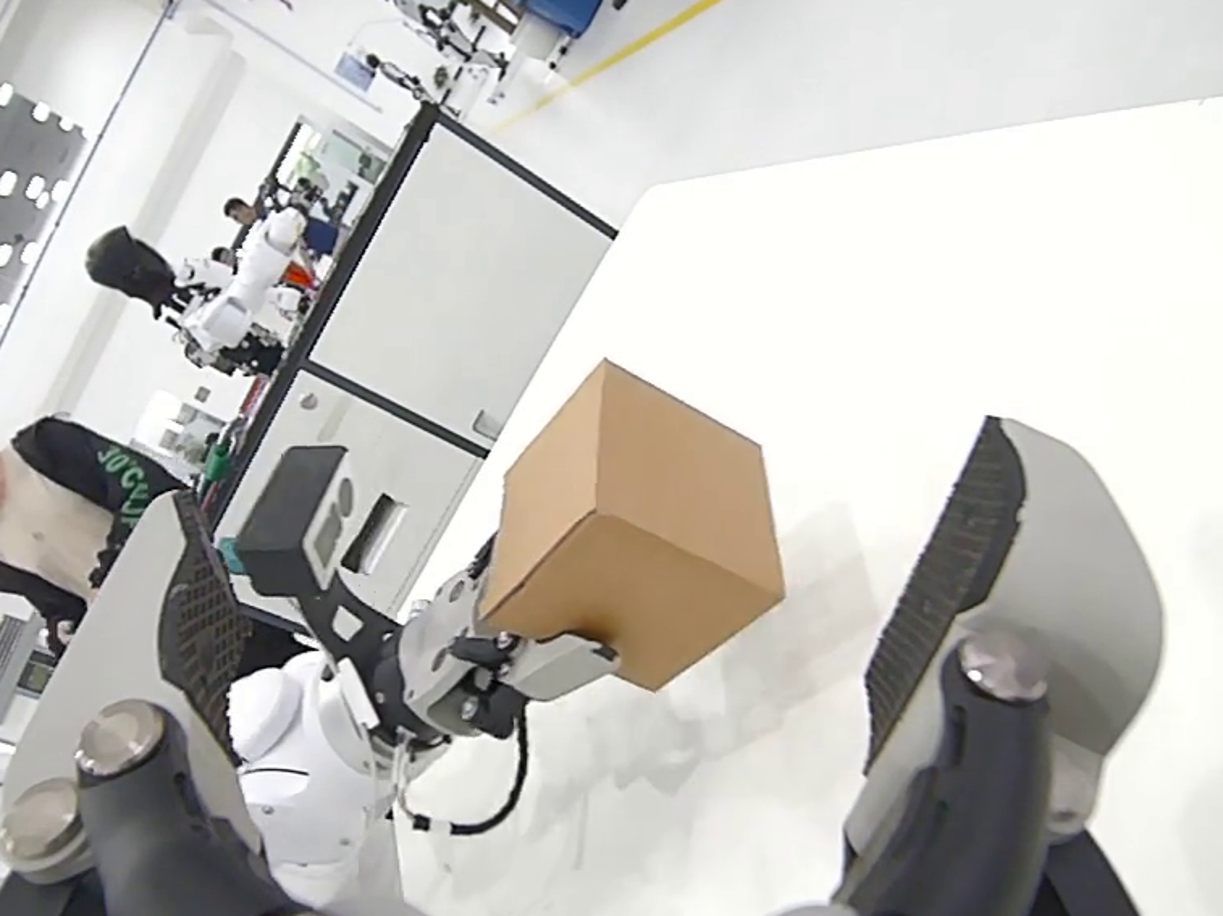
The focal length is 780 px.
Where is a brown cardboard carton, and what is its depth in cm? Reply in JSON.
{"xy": [638, 538], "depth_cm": 26.5}
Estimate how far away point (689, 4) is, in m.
3.215
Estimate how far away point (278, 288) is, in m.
2.084
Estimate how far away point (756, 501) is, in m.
0.304
